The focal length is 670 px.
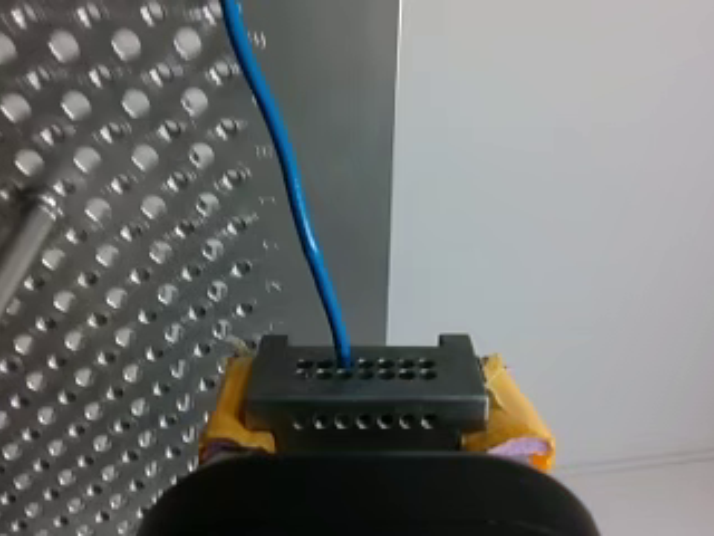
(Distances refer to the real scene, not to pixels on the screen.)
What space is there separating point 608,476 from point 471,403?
1400 mm

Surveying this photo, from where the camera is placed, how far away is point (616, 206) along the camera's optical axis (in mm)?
1061

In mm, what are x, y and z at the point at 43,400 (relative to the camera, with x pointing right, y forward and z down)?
(-138, 294, 58)

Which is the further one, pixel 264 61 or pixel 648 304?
pixel 648 304

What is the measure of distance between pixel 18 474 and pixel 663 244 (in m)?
1.052

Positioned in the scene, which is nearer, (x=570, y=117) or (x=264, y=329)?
(x=264, y=329)

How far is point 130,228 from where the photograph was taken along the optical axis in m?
0.260

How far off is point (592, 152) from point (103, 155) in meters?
0.884

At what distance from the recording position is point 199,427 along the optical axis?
31.5 centimetres

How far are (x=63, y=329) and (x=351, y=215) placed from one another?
0.128 m

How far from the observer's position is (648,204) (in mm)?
1070

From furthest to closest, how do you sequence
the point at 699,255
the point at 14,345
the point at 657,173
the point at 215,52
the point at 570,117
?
the point at 699,255 → the point at 657,173 → the point at 570,117 → the point at 14,345 → the point at 215,52

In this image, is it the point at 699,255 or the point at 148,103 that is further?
the point at 699,255

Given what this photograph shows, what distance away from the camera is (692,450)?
4.589 ft

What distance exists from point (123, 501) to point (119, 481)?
0.052 ft

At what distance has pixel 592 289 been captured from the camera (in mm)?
1139

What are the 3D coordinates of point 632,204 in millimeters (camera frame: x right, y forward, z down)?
(433, 1065, -100)

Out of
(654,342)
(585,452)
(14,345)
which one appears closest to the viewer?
(14,345)

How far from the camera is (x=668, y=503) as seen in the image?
1302 mm

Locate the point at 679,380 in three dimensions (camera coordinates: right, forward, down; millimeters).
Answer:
(617, 1289, 216)

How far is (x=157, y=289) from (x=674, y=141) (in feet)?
3.126

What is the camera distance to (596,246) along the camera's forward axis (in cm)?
109.4

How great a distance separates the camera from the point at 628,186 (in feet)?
3.427
